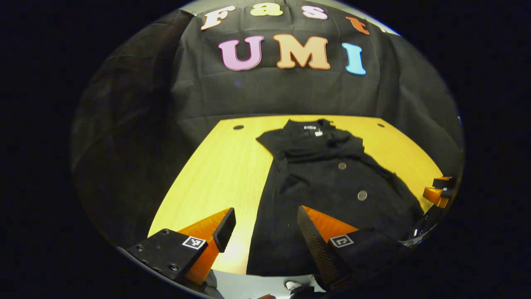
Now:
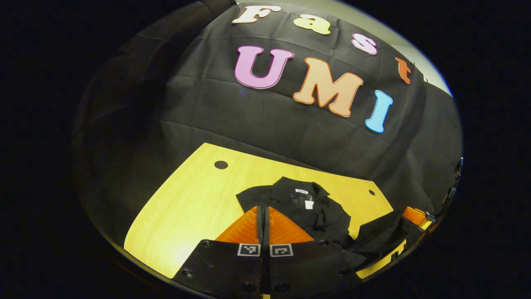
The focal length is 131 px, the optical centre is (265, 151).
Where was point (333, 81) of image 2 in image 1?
[303, 46]
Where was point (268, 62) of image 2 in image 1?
[246, 48]
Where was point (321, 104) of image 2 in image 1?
[302, 65]
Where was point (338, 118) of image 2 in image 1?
[321, 71]
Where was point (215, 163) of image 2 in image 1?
[234, 128]
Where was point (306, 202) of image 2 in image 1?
[315, 132]
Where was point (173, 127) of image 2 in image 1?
[189, 121]
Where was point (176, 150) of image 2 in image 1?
[198, 140]
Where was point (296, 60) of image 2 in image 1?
[267, 40]
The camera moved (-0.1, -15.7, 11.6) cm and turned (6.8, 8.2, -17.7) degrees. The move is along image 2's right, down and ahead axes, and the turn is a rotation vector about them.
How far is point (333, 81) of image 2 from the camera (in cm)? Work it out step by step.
Same point in image 1: (303, 46)
Lens distortion: too large to triangulate
Estimated depth ≈ 49.1 cm
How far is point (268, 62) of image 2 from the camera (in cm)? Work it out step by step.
Same point in image 1: (246, 48)
Lens distortion: too large to triangulate
Estimated depth ≈ 50.8 cm
